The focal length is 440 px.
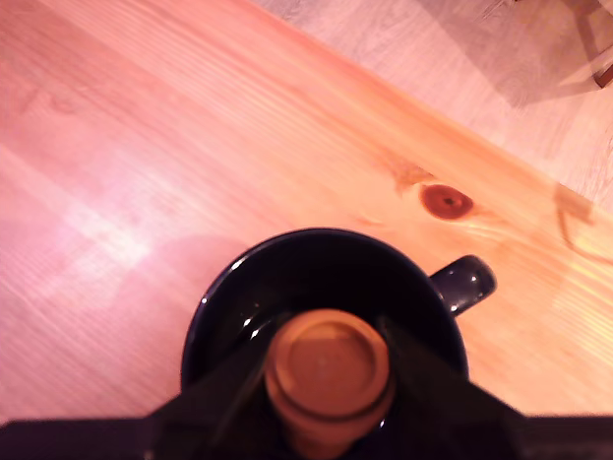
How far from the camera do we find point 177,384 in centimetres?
20.9

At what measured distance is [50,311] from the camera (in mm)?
216

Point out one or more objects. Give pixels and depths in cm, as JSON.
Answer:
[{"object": "small tan-brown tapered coffee capsule", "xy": [331, 384], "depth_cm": 9.6}]

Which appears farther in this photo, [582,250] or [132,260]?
[582,250]

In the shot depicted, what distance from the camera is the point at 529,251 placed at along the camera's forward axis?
247mm

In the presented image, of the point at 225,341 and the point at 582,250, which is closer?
the point at 225,341

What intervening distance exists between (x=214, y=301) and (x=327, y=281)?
0.159 feet

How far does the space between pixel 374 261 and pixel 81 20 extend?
0.835 ft

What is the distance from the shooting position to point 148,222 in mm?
236

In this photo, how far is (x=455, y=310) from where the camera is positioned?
0.144 metres

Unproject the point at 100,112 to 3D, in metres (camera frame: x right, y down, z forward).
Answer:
(-0.118, -0.067, 0.257)

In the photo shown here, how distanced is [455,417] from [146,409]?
170 millimetres

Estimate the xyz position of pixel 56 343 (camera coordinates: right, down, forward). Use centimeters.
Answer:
(-11.8, 5.3, 21.1)

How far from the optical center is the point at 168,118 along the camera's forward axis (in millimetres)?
259

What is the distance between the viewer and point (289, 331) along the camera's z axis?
0.103 metres

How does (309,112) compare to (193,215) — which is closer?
(193,215)

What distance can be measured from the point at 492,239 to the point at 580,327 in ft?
0.205

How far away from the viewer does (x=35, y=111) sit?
0.255 metres
